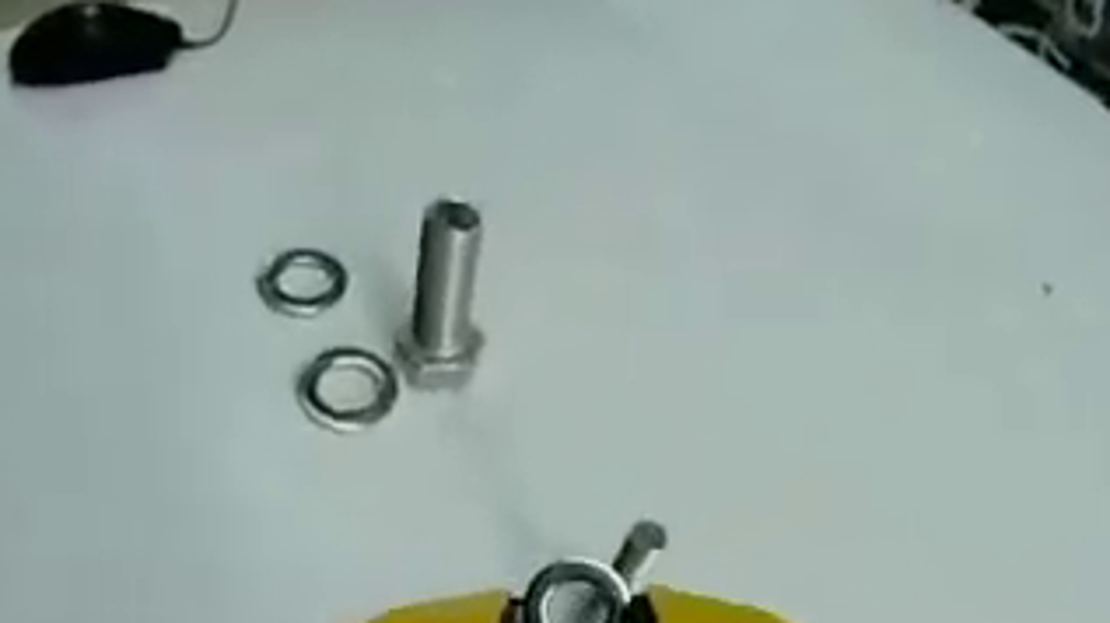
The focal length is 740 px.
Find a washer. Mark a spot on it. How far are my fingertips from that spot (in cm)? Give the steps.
Where the fingertips would meet: pixel (613, 569), depth ≈ 12.8 cm
Washer: pixel (341, 365), depth ≈ 25.5 cm
Forward = object depth - fingertip depth = 25.5 - 12.8 = 12.7 cm
Right of the fingertips ≈ -8.6 cm
Down from the fingertips ≈ -2.0 cm
Distance = sqrt(forward^2 + right^2 + down^2) = sqrt(12.7^2 + (-8.6)^2 + (-2.0)^2) = 15.5 cm
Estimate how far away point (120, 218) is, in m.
0.287
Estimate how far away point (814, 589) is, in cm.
22.1
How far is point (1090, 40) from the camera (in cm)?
363.5
